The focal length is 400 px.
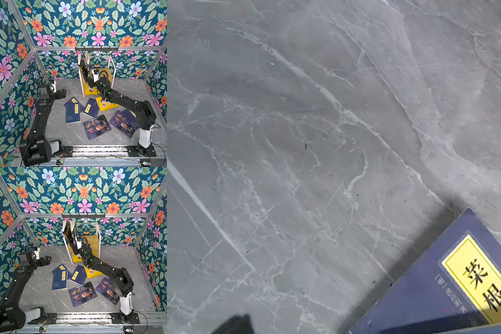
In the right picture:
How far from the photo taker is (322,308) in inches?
12.53

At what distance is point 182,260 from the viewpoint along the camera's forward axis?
333 millimetres

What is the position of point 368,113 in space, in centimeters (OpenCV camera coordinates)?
(3.3, -4.6, 36.9)

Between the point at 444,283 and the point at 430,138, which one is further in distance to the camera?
the point at 430,138

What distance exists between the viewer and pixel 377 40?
0.397 m

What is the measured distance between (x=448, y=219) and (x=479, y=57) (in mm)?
168

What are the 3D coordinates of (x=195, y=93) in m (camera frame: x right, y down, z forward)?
(-0.108, -0.060, 0.377)

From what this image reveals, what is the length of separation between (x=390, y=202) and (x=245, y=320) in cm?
24.4

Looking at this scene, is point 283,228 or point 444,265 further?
point 283,228

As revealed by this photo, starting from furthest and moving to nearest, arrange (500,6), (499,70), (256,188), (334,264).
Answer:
(500,6) > (499,70) > (256,188) > (334,264)

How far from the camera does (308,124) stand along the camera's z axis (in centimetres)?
36.7

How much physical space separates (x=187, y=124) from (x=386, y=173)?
0.162 m

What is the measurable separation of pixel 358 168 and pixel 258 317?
121mm

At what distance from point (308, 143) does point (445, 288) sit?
158 mm

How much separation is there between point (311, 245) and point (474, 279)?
12.7 cm

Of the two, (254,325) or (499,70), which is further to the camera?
(499,70)

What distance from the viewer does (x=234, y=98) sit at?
1.231 ft

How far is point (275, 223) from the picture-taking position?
339 mm

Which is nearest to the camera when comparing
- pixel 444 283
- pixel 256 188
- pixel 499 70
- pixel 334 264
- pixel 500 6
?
pixel 444 283

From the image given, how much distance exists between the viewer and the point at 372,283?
1.055 ft

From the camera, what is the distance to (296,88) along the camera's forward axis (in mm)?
379

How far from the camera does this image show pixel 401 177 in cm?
34.8

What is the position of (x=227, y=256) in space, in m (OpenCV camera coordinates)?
(-0.069, 0.058, 0.332)
